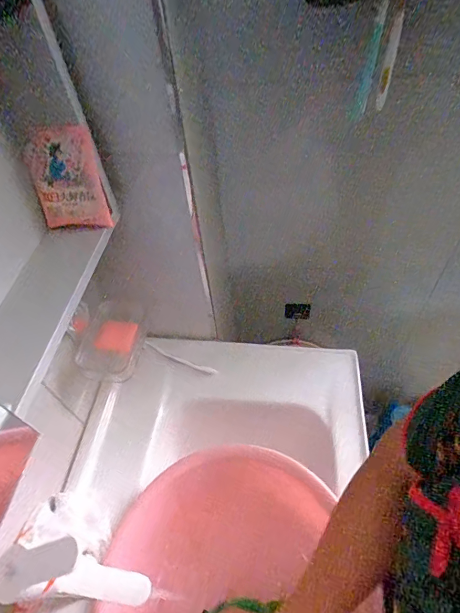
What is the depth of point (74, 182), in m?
0.419
